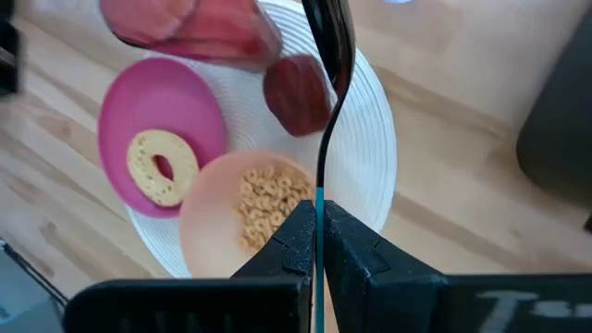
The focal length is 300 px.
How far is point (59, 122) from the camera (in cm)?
49.3
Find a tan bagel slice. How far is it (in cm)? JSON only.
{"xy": [154, 142], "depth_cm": 38.1}
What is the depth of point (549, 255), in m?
0.269
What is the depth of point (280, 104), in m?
0.282
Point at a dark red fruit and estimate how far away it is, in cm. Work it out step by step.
Location: (294, 88)
Endpoints: (286, 57), (306, 134)
Size in pixels = sqrt((306 - 286)**2 + (134 - 57)**2) = 80 px
Physical size ~ 7.3 cm
Distance from the camera = focal length * physical size / size in pixels = 300 * 7.3 / 80 = 27.4 cm
